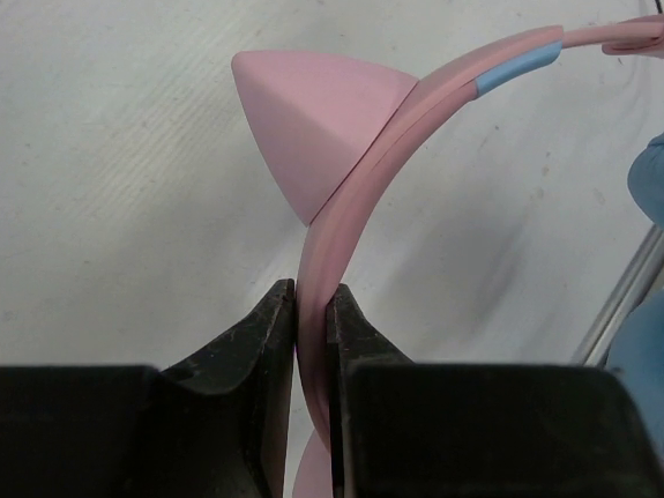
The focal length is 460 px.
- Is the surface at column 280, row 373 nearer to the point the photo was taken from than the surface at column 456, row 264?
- yes
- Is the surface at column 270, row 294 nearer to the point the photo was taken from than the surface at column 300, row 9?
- yes
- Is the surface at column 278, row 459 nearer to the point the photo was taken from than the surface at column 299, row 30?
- yes
